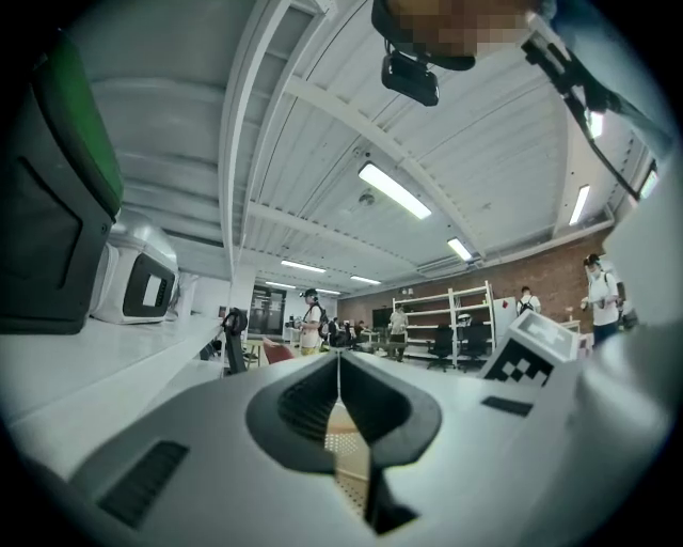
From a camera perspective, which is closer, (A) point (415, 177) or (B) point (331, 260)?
(A) point (415, 177)

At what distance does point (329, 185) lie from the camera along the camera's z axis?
2047 millimetres

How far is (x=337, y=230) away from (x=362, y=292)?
3.535m

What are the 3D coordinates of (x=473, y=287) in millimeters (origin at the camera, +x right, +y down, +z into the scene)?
(3700, 386, 3766)

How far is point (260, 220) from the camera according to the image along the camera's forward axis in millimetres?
2783

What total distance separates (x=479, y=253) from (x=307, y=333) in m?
4.225

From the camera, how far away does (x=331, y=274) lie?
17.863 feet

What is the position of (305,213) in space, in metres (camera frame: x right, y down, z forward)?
(-0.603, -1.048, 2.636)

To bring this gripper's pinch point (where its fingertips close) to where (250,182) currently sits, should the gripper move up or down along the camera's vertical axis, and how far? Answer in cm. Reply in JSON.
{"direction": "up", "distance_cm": 58.7}

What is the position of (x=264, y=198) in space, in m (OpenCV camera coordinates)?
(-1.200, -1.190, 2.251)

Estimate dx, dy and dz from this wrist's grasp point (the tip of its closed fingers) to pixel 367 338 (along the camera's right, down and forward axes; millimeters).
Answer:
(990, 2339, 5634)

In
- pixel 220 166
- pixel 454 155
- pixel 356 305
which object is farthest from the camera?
pixel 356 305

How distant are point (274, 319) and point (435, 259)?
17.262ft

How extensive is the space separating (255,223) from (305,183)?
4.908 feet

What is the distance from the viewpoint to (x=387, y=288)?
5823mm

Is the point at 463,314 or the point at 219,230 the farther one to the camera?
the point at 463,314

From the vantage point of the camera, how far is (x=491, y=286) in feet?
10.815

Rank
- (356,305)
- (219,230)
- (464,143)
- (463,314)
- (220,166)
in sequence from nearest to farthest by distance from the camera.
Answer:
1. (220,166)
2. (219,230)
3. (464,143)
4. (463,314)
5. (356,305)

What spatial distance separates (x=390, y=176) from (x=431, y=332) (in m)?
4.408

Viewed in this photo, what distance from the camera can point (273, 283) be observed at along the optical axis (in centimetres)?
509.5

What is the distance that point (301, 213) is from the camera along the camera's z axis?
8.659 ft

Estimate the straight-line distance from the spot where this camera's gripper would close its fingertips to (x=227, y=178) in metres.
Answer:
0.445

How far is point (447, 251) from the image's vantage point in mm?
3746

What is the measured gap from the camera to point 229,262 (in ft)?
2.837

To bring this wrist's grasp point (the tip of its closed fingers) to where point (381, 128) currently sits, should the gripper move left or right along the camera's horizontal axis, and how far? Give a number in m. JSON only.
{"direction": "right", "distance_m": 0.397}

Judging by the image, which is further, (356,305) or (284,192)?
(356,305)

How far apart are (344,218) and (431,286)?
3737mm
